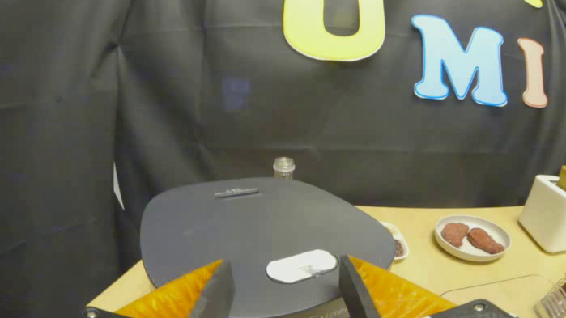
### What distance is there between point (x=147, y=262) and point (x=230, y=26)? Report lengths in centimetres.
76.1 centimetres

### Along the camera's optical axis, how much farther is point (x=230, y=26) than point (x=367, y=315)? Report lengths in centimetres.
59.6 centimetres

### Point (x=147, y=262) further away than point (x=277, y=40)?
no

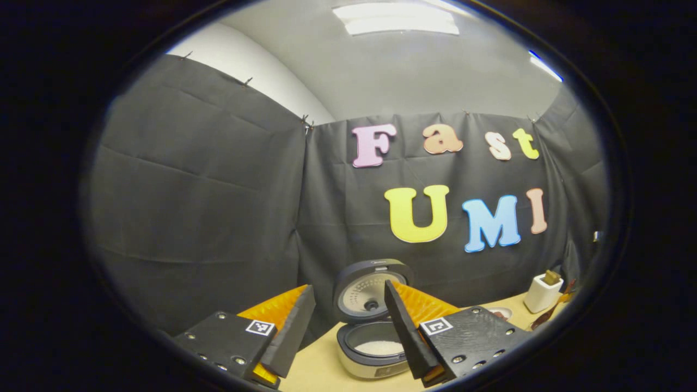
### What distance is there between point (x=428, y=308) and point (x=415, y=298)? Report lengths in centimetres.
2.2 centimetres

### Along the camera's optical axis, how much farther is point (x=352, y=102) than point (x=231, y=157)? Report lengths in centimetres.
188.8 centimetres

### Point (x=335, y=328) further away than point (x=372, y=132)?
no

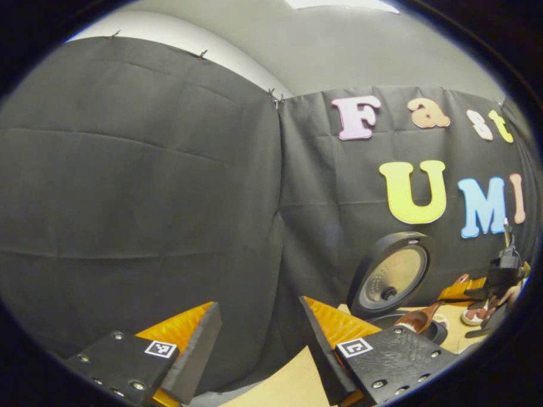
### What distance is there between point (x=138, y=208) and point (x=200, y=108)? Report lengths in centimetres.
59.0 centimetres

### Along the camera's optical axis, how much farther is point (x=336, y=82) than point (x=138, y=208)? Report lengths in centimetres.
175.8 centimetres

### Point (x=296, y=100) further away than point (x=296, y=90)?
no

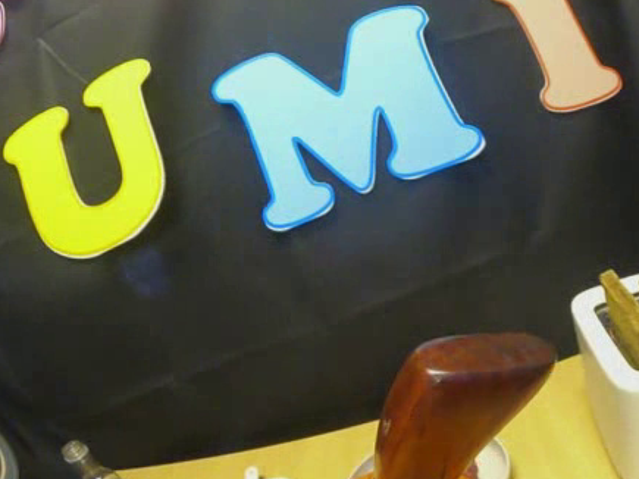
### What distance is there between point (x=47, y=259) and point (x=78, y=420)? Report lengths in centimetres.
35.0 centimetres

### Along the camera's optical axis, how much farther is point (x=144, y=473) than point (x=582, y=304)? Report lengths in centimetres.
30.7 centimetres

